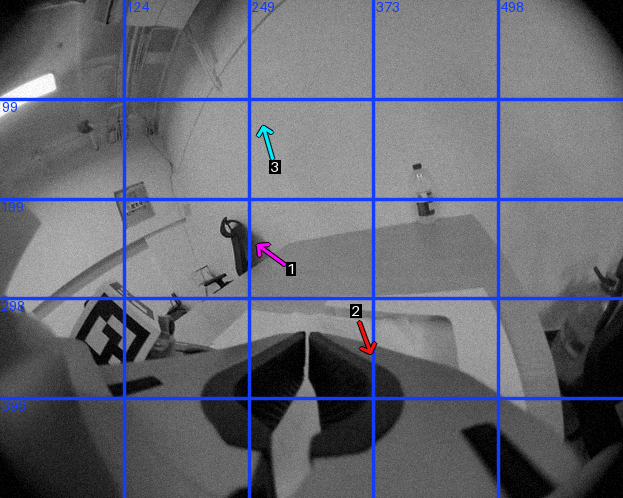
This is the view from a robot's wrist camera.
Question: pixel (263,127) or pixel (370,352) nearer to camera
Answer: pixel (370,352)

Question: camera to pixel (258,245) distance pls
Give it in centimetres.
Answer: 133.4 centimetres

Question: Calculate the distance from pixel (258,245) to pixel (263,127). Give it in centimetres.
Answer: 87.7 centimetres

